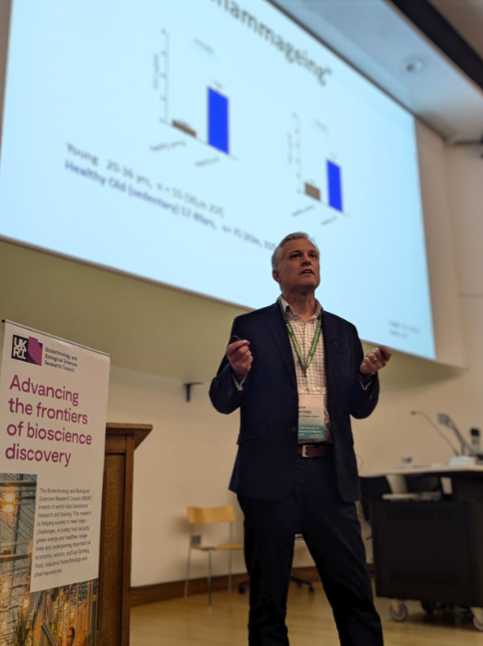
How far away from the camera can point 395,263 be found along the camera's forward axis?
496cm

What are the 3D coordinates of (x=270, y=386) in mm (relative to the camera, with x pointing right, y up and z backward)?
(79, -170, -1715)

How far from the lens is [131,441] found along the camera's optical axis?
188 centimetres

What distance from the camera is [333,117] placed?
15.5 feet

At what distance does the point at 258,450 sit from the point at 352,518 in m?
0.31

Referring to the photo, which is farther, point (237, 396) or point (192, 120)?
point (192, 120)

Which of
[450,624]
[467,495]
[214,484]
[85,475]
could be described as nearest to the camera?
[85,475]

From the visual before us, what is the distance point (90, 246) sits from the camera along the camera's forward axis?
2.81m

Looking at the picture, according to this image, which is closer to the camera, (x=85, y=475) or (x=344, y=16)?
(x=85, y=475)

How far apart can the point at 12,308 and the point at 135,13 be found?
1.65 m

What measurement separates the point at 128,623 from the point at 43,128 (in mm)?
1990

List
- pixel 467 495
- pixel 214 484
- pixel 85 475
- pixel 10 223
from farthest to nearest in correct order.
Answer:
pixel 214 484 > pixel 467 495 > pixel 10 223 > pixel 85 475

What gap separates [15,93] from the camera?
8.67 ft

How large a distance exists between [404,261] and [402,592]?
2664mm

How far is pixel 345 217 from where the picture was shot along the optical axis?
4.52 meters

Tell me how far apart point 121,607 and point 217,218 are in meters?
2.23

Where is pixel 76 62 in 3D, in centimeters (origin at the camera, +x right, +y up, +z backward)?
(-76, 120, -293)

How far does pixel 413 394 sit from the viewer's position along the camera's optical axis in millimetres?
6297

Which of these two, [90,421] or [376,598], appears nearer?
[90,421]

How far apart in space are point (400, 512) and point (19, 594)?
2.49 metres

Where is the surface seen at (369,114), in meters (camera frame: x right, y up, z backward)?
(1.04, 1.70, -5.18)

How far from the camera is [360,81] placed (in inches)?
207

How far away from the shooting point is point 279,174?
4031mm
